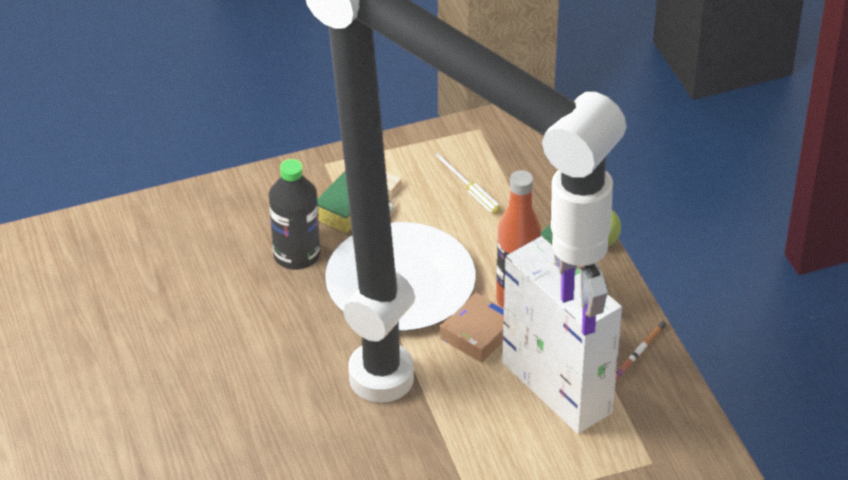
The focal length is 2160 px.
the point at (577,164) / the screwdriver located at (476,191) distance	0.79 m
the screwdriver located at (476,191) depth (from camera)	3.19 m
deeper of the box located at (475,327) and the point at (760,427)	the point at (760,427)
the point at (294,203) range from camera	3.02 m
